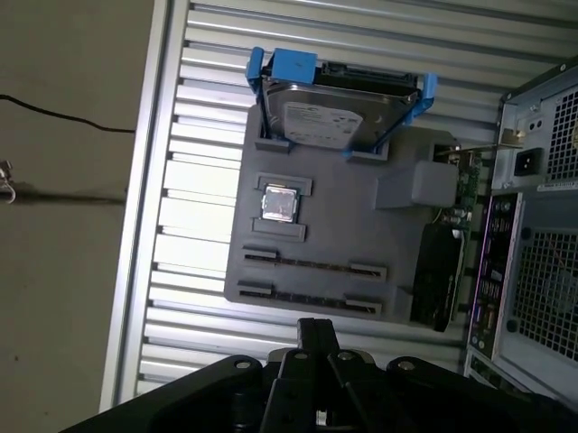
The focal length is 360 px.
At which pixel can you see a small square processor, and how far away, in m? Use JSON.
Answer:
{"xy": [278, 203], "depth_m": 0.357}

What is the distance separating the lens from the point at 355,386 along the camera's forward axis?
0.307 feet

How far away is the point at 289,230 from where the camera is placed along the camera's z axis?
0.36 meters

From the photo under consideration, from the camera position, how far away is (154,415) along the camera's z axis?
0.08 meters

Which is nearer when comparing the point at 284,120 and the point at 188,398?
the point at 188,398

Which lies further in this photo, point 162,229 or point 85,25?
point 85,25

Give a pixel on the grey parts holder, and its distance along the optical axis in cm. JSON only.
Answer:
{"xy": [397, 226], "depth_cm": 36.9}

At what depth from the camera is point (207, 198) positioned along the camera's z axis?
0.38 meters

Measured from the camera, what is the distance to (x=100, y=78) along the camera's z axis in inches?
45.34

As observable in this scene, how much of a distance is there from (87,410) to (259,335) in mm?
1123

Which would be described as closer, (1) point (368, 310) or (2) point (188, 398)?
(2) point (188, 398)

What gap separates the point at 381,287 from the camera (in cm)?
37.0

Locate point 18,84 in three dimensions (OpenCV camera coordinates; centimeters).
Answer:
(-89.6, -45.0, 116.7)

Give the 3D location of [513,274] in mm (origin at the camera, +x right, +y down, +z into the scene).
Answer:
(201, 49, 317)

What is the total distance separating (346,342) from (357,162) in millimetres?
188

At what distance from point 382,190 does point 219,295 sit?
19.8 cm

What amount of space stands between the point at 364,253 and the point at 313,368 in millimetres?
271

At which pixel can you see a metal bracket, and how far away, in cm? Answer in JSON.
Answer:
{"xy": [484, 147], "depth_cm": 26.8}

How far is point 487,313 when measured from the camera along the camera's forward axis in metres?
0.34

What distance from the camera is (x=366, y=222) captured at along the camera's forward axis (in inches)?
14.53
